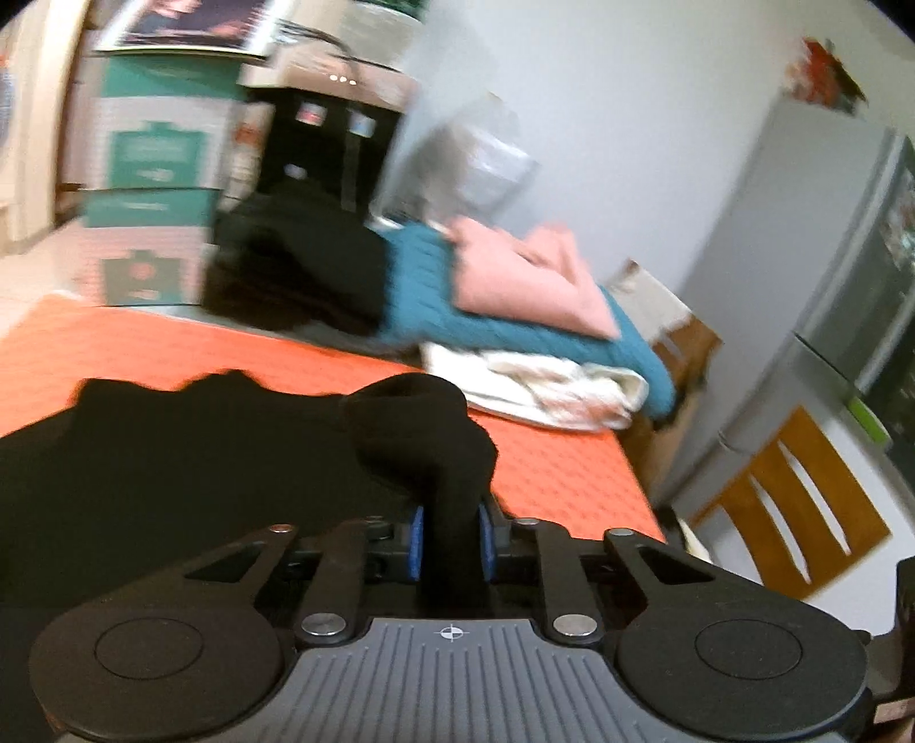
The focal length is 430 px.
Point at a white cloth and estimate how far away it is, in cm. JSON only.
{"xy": [544, 390], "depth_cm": 49.5}
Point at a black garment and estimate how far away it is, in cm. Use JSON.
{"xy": [297, 259], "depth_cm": 38.6}
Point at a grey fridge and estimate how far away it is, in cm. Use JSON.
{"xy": [802, 277], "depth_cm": 84.5}
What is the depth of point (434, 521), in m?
0.119
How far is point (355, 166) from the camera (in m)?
0.783
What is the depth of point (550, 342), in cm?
48.6
